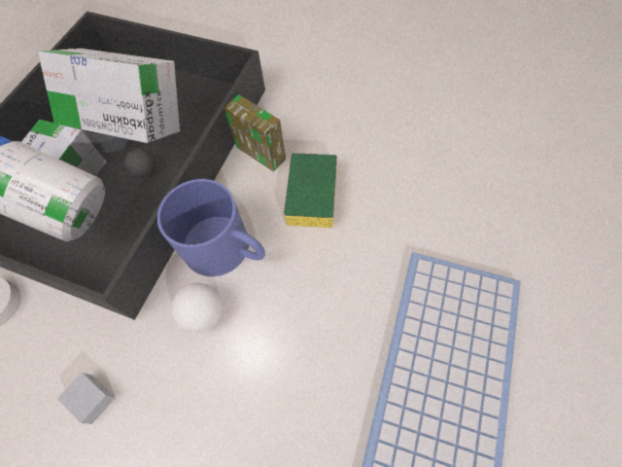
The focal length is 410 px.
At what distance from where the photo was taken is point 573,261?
0.506 m

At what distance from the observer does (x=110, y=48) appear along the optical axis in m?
0.697

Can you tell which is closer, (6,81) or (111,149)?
(111,149)

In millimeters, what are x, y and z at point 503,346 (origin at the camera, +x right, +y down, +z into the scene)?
(212, 124, 446)

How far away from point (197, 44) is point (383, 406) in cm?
56.1

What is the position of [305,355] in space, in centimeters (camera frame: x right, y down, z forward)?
(-0.6, 14.0, 46.7)

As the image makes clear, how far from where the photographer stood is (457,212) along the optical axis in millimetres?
543

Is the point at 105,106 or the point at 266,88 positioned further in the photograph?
the point at 266,88

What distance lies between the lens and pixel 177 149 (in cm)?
60.6

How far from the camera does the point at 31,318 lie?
499 millimetres

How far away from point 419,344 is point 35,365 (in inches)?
17.42

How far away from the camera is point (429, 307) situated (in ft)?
1.549

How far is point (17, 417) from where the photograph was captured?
44.8cm

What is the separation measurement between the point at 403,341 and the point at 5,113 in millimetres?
613

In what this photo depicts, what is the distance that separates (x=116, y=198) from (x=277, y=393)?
0.348 m

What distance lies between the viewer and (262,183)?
0.576 m

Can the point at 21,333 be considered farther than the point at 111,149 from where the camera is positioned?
No
